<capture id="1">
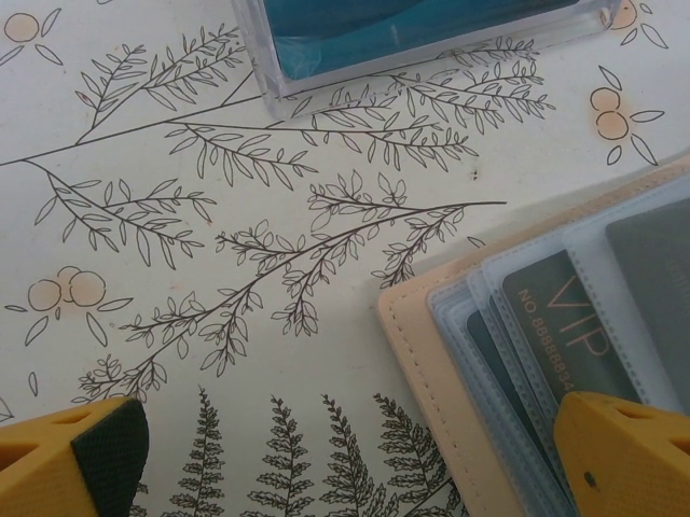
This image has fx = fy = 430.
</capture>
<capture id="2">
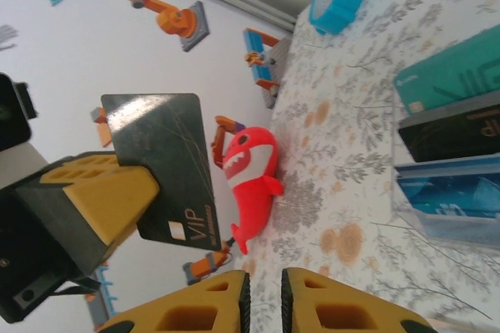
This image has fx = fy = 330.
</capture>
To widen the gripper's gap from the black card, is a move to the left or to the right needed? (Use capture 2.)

Right

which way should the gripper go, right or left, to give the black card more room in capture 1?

Left

